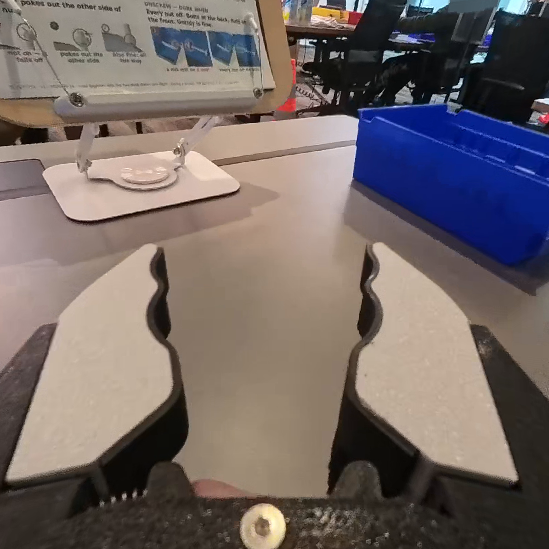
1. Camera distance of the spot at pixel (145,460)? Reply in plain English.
I'd estimate 2.7 in.
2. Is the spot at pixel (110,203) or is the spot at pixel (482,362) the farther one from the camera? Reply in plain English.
The spot at pixel (110,203) is more distant.
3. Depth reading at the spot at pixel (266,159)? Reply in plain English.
24.6 in or so.
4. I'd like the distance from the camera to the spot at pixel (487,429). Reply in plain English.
The depth is 2.6 in.
